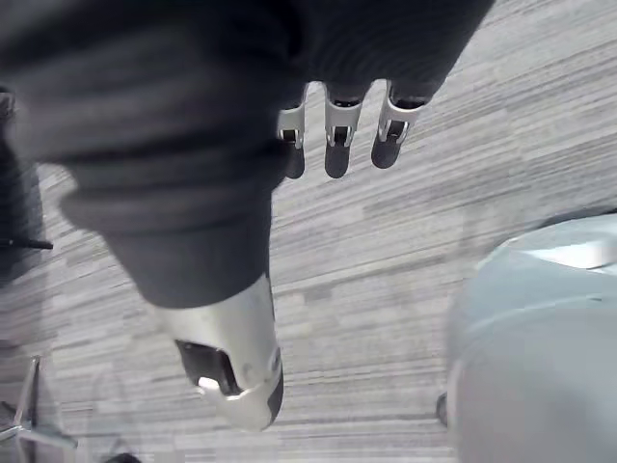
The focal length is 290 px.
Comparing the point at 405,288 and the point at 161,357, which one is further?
the point at 161,357

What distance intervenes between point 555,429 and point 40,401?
1308mm

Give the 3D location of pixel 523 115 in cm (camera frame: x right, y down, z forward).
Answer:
(38.8, -22.0, 50.3)

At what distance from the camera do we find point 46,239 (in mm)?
973

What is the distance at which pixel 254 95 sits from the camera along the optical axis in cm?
4.6

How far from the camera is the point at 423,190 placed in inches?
21.70

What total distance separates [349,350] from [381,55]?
1.900 feet

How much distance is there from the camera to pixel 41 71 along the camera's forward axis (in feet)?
0.129

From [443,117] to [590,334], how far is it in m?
0.475

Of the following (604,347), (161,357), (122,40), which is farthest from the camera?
(161,357)

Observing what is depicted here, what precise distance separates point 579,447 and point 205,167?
0.225 meters

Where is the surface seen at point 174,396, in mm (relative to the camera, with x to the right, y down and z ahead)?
(-320, 393, 732)

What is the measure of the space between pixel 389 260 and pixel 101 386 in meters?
0.875

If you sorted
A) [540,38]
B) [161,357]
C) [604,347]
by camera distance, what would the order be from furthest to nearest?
[161,357] > [540,38] > [604,347]

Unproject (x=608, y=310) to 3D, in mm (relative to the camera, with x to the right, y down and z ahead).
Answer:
(214, 48, 197)

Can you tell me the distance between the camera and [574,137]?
47.4cm

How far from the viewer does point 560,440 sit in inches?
6.09

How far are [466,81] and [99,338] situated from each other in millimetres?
1111

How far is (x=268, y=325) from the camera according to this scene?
0.244 ft

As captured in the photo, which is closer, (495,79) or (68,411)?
(495,79)

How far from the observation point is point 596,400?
156mm

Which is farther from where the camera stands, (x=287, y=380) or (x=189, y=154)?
(x=287, y=380)

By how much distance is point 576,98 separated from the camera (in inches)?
18.82
